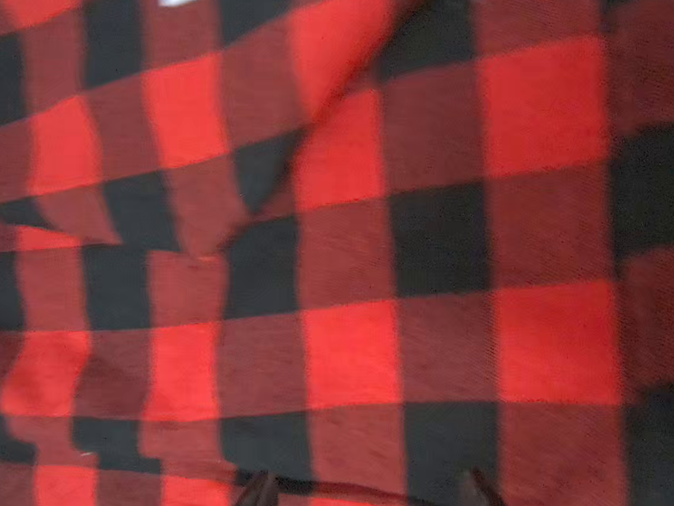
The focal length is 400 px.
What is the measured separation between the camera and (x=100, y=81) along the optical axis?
0.17 metres

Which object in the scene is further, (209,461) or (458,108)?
(209,461)

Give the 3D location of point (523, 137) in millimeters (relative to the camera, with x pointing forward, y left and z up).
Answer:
(131, -63, 36)

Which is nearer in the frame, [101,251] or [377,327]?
[377,327]

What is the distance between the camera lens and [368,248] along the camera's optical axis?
150mm

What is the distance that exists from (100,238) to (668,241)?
0.22 metres

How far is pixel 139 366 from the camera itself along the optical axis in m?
0.19

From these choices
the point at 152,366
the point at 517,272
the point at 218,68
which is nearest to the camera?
the point at 517,272

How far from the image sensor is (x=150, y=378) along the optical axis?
18.4cm

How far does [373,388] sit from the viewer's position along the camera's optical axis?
152 millimetres

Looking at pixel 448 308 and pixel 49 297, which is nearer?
pixel 448 308

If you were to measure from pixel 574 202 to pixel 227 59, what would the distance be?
133mm

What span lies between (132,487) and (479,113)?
21.4 cm

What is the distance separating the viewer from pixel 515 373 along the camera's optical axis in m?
0.14

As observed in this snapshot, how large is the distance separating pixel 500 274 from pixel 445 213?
0.090 ft

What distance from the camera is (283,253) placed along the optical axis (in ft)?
0.54

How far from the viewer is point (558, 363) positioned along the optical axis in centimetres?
13.1

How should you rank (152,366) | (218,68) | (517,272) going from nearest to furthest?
(517,272), (218,68), (152,366)

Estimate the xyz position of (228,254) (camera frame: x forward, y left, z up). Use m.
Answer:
(0.173, 0.045, -0.001)

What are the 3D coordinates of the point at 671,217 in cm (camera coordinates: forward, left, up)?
(11.7, -10.4, 1.0)

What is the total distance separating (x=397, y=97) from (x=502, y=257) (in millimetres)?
65

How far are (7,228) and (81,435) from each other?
0.10 meters

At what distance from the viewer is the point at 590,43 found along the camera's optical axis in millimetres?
124
